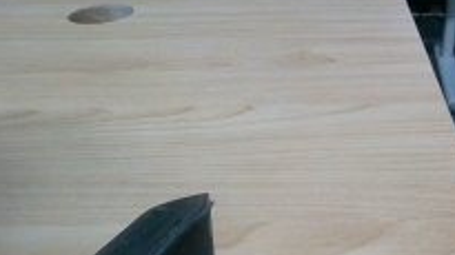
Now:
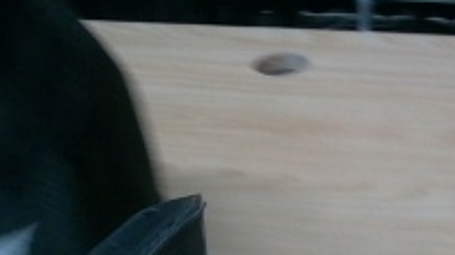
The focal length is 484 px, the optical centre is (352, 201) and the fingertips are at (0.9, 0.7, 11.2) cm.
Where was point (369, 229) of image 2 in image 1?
[186, 147]
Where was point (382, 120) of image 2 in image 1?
[211, 53]
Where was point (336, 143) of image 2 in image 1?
[156, 75]
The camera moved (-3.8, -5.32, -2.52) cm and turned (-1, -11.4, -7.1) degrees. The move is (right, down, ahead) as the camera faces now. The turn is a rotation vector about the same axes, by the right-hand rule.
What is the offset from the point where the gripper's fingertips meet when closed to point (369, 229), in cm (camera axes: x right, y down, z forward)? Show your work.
Match in image 1: (186, 147)
Lens distortion: small
Corrected for the turn = (186, 147) rotated by (1, 11.4, 7.1) degrees = (296, 128)
Disparity in y = 128 - 229 = -101 px
Pixels from centre = 128 - 201 = -73 px
Depth = (focal length * move down - pixels from centre * move ahead) / disparity = (484 * (-5.32) - (-73) * (-2.52)) / (-101) = (-2574.88 - 183.96) / (-101) = -2758.84 / (-101) = 27.3 cm
Right of the camera = (x - centre x) * depth / focal length = (369 - 352) * 27.3 / 484 = 1.0 cm
Down from the camera = (y - centre y) * depth / focal length = (229 - 201) * 27.3 / 484 = 1.6 cm
From the fingertips = (right, down, depth) - fingertips = (1.0, 1.6, 27.3) - (0.9, 0.7, 11.2) = (0.1, 0.9, 16.1) cm
If I closed now, would that point be between the fingertips? no
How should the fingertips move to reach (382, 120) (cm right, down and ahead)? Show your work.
Match in image 1: (211, 53)
Lens distortion: small
Corrected for the turn = (211, 53) rotated by (1, 11.4, 7.1) degrees = (329, 39)
Disparity in y = 39 - 120 = -81 px
Pixels from centre = 39 - 201 = -162 px
Depth = (focal length * move down - pixels from centre * move ahead) / disparity = (484 * (-5.32) - (-162) * (-2.52)) / (-81) = (-2574.88 - 408.24) / (-81) = -2983.12 / (-81) = 36.8 cm
Right of the camera = (x - centre x) * depth / focal length = (382 - 352) * 36.8 / 484 = 2.3 cm
Down from the camera = (y - centre y) * depth / focal length = (120 - 201) * 36.8 / 484 = -6.2 cm
From the fingertips = (right, down, depth) - fingertips = (2.3, -6.2, 36.8) - (0.9, 0.7, 11.2) = (1.4, -6.9, 25.6) cm
If I closed now, would that point be between the fingertips? no
